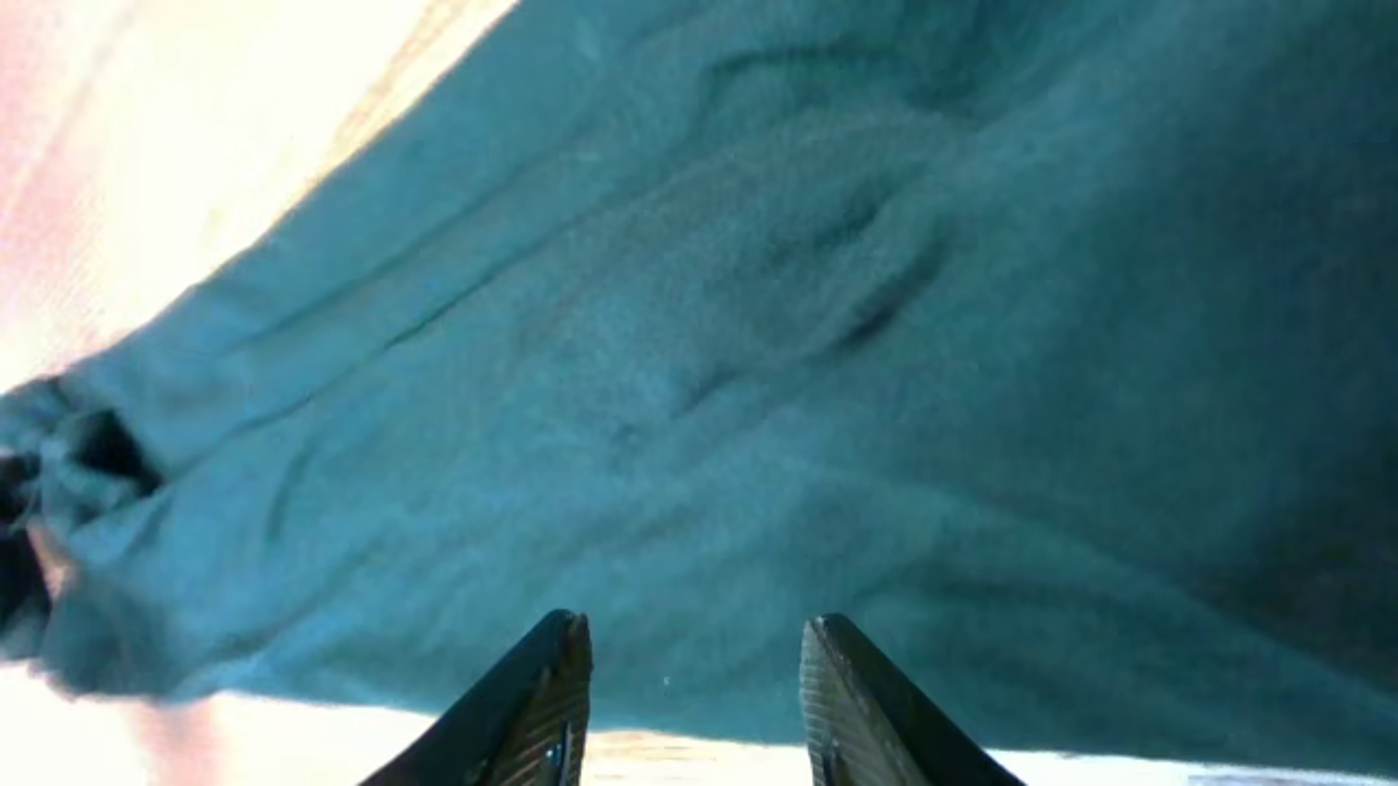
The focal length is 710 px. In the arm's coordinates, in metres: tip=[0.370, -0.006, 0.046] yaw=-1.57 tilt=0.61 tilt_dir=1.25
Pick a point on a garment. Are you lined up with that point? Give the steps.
Garment: at (818, 306)
Spot straight below the gripper: (850, 510)
Error right in the picture ≈ -0.010 m
Error up in the picture ≈ 0.039 m
Picture right, in the arm's axes = (cos(yaw), sin(yaw)) = (cos(-1.57), sin(-1.57)) = (0.001, -1.000)
Picture up, in the arm's axes = (-sin(yaw), cos(yaw)) = (1.000, 0.001)
Move = error right × picture right + error up × picture up = -0.010 × (0.001, -1.000) + 0.039 × (1.000, 0.001) = (0.039, 0.010) m
New position = tip + move = (0.370, -0.006) + (0.039, 0.010) = (0.409, 0.004) m
Distance to move = √(0.039² + 0.010²) = 0.040 m
Lined up (within 0.02 m)? 0.040 ≥ 0.02, so no
